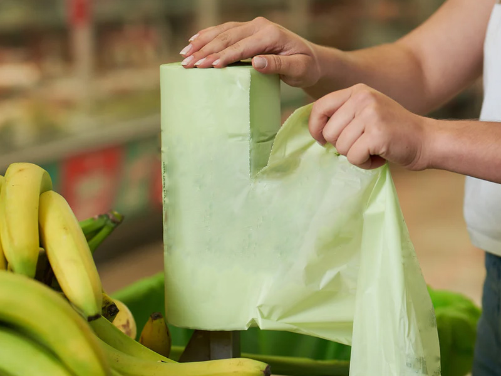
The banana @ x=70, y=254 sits 1131 mm from the camera.
